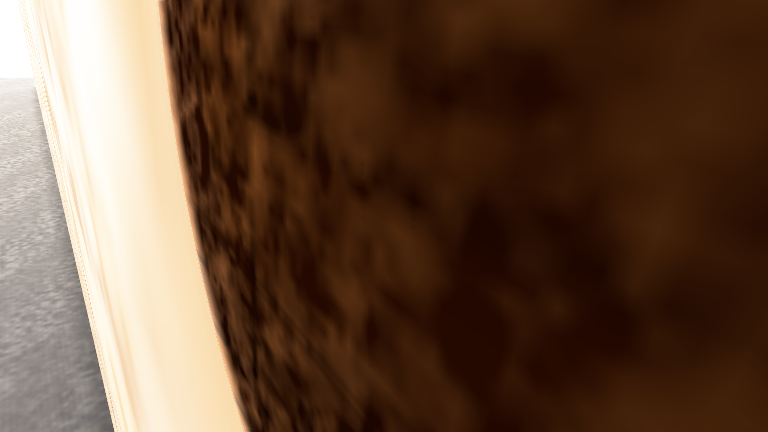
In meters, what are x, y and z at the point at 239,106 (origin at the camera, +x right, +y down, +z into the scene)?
(-0.114, -0.087, 0.335)

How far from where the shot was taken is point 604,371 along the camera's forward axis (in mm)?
132

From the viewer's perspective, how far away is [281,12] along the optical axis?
0.255 meters

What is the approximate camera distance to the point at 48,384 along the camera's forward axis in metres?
0.748

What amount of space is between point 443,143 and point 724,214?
3.68 inches

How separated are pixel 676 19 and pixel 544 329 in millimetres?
99

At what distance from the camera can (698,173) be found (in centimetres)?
10.4

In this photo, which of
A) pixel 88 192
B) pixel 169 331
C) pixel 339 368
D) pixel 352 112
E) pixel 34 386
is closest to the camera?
pixel 169 331

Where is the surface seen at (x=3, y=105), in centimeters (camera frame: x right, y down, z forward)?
(-212.8, -61.8, 237.1)

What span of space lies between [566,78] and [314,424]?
1.000ft

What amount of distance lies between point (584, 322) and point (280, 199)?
223mm

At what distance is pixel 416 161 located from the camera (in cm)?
18.4

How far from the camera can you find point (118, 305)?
6.5cm

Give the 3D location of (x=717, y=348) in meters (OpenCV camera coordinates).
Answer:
(0.084, 0.034, 0.107)

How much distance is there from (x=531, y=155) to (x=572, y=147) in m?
0.014

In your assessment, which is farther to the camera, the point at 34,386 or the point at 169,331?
the point at 34,386

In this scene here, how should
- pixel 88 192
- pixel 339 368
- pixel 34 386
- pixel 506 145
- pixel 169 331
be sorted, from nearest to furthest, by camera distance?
pixel 169 331
pixel 88 192
pixel 506 145
pixel 339 368
pixel 34 386

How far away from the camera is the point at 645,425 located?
12.5cm

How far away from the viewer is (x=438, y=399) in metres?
0.200

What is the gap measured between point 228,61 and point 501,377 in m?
0.304

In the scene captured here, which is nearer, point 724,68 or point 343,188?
point 724,68

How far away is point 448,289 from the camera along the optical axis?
0.182 m

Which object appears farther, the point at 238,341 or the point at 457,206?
the point at 238,341
